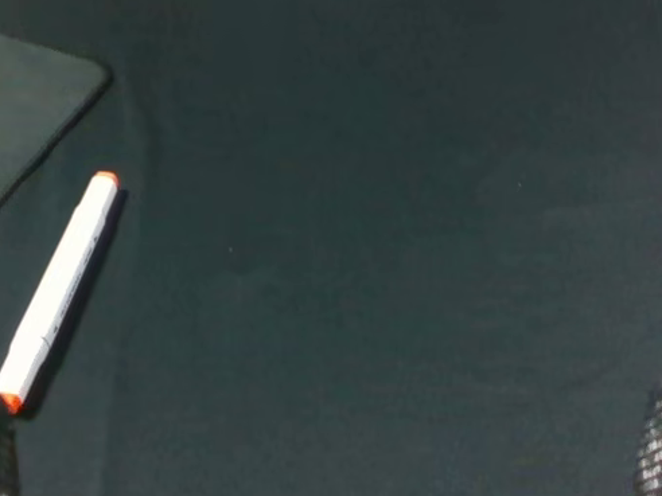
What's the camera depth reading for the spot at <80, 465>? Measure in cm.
36.6
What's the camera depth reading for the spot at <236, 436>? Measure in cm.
37.8
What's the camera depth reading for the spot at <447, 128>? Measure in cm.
51.6
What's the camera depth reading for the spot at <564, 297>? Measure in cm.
43.5
